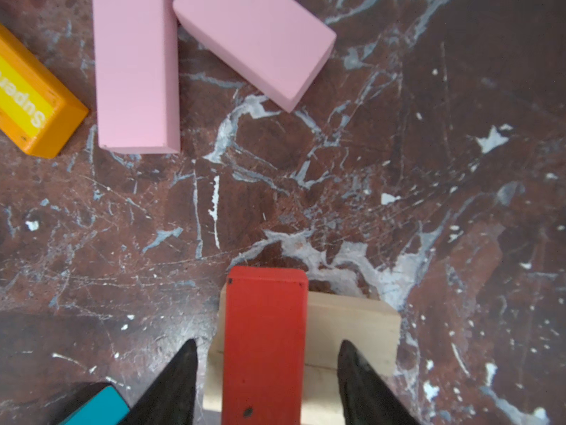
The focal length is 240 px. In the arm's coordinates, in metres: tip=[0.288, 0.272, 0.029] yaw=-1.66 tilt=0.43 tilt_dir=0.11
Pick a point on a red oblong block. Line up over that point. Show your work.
Red oblong block: at (265, 309)
Going straight down, the gripper lands at: (263, 351)
Offset right in the image ≈ 0.001 m
Offset up in the image ≈ 0.018 m
Image right, in the arm's axes = (cos(yaw), sin(yaw)) = (cos(-1.66), sin(-1.66)) = (-0.089, -0.996)
Image up, in the arm's axes = (-sin(yaw), cos(yaw)) = (0.996, -0.089)
Move = offset right × image right + offset up × image up = 0.001 × (-0.089, -0.996) + 0.018 × (0.996, -0.089) = (0.018, -0.003) m
New position = tip + move = (0.288, 0.272) + (0.018, -0.003) = (0.306, 0.269) m
Length of the move = √(0.018² + (-0.003)²) = 0.018 m
Lined up already (within 0.02 m)? 0.018 < 0.02, so yes
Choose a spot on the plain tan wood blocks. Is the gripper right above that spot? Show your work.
Plain tan wood blocks: at (351, 328)
Going straight down, the gripper lands at: (263, 351)
Offset right in the image ≈ 0.036 m
Offset up in the image ≈ 0.005 m
Image right, in the arm's axes = (cos(yaw), sin(yaw)) = (cos(-1.66), sin(-1.66)) = (-0.089, -0.996)
Image up, in the arm's axes = (-sin(yaw), cos(yaw)) = (0.996, -0.089)
Move = offset right × image right + offset up × image up = 0.036 × (-0.089, -0.996) + 0.005 × (0.996, -0.089) = (0.002, -0.036) m
New position = tip + move = (0.288, 0.272) + (0.002, -0.036) = (0.290, 0.236) m
Length of the move = √(0.002² + (-0.036)²) = 0.036 m
Lined up (within 0.02 m)? 0.036 ≥ 0.02, so no
